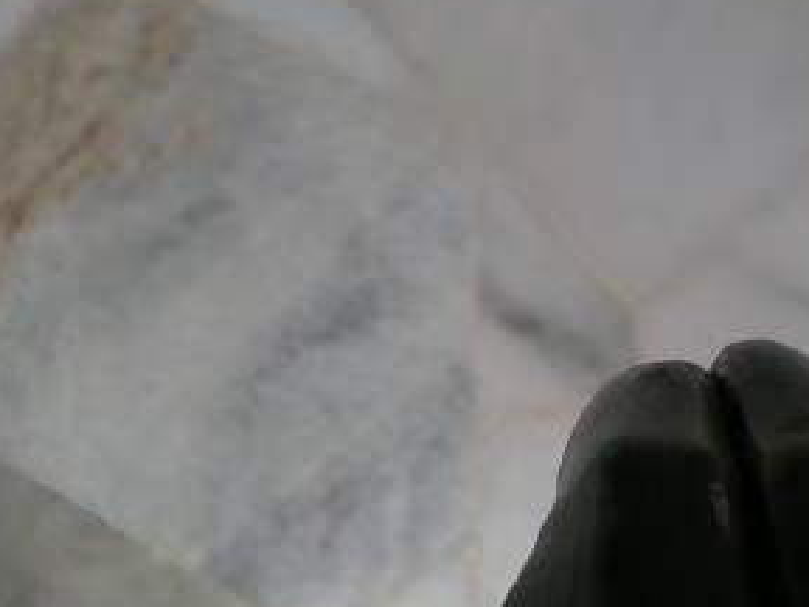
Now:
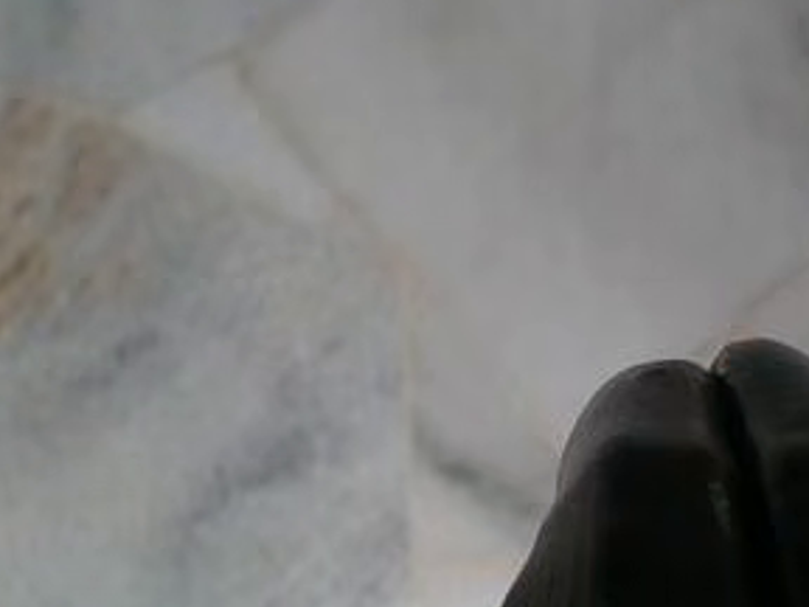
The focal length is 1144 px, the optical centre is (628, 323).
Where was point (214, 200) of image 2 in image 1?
[284, 65]
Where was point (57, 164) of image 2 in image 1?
[130, 33]
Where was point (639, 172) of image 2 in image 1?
[701, 28]
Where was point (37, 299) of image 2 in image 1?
[108, 165]
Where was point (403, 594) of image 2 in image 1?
[467, 446]
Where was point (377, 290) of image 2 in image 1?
[444, 148]
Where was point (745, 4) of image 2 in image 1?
out of view
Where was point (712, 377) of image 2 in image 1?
on the gripper
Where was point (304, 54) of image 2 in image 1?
out of view
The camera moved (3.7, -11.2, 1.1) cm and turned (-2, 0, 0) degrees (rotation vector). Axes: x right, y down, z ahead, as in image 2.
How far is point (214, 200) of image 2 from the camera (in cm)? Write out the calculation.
Same point in image 1: (284, 65)
Lens distortion: small
With the camera's turn undone = (284, 65) rotated by (2, 0, 0) degrees = (281, 23)
Shift in y = 23 - 200 = -177 px
Pixels from centre = 23 - 323 = -300 px
Depth = (focal length × move down - pixels from centre × move ahead) / shift = (1144 × (-11.2) - (-300) × 1.1) / (-177) = (-12812.8 - (-330)) / (-177) = -12482.8 / (-177) = 70.5 cm
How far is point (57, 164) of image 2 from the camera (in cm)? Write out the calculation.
Same point in image 1: (130, 33)
Lens distortion: small
With the camera's turn undone = (130, 33) rotated by (2, 0, 0) degrees = (125, -10)
Shift in y = -10 - 164 = -174 px
Pixels from centre = -10 - 323 = -333 px
Depth = (focal length × move down - pixels from centre × move ahead) / shift = (1144 × (-11.2) - (-333) × 1.1) / (-174) = (-12812.8 - (-366.3)) / (-174) = -12446.5 / (-174) = 71.5 cm
